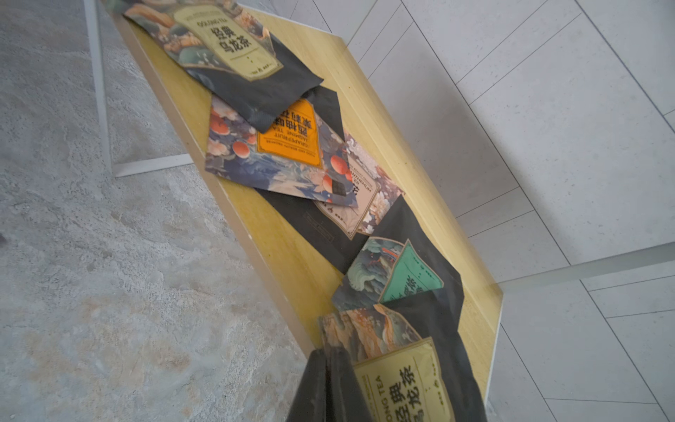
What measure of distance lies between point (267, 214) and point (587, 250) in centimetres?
42.7

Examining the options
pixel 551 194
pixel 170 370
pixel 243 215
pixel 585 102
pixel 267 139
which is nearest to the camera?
pixel 243 215

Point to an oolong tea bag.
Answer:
(397, 384)

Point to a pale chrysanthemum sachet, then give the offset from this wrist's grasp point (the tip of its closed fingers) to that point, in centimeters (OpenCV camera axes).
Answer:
(365, 197), offset (2.3, -6.5, 5.1)

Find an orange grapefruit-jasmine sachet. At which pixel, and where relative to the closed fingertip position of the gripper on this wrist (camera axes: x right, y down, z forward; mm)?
(288, 138), offset (-22, -94, 35)

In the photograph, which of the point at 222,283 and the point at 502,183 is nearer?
the point at 222,283

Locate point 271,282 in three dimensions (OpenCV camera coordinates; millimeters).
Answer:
(-21, 21, 91)

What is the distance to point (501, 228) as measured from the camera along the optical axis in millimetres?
368

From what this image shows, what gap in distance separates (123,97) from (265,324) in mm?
289

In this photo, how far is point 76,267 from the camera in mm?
190

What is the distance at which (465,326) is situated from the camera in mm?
161

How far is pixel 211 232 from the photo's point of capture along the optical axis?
26.3 cm

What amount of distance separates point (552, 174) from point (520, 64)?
0.142 metres

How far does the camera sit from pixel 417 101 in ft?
1.319

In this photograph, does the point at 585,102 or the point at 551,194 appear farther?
the point at 551,194

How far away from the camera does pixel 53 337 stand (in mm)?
167

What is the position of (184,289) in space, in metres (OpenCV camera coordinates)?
(-0.136, 0.058, 0.225)

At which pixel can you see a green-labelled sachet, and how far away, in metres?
(409,281), 0.123 metres

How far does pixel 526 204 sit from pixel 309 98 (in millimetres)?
355

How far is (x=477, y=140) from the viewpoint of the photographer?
1.185 ft

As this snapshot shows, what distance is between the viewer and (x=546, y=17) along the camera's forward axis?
0.946 feet
